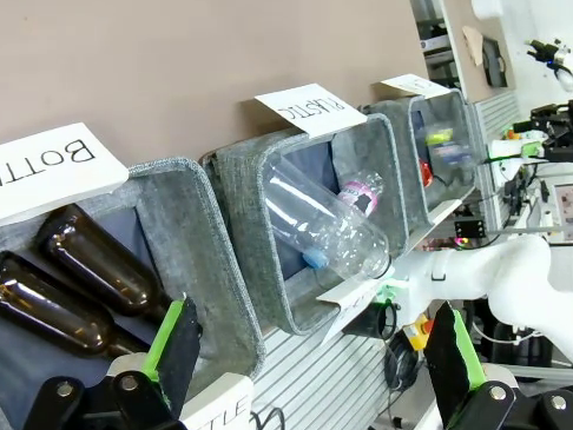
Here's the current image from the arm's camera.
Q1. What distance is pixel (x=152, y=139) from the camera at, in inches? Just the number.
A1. 18.2

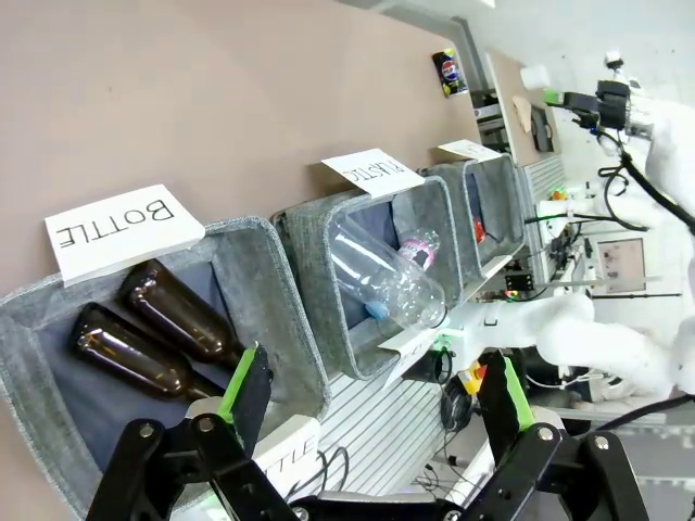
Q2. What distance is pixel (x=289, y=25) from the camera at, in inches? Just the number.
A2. 22.1

